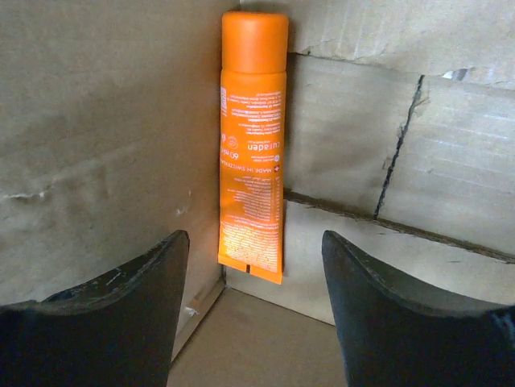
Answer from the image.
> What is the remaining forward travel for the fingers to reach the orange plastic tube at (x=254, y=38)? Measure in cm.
That'd be 5.8 centimeters.
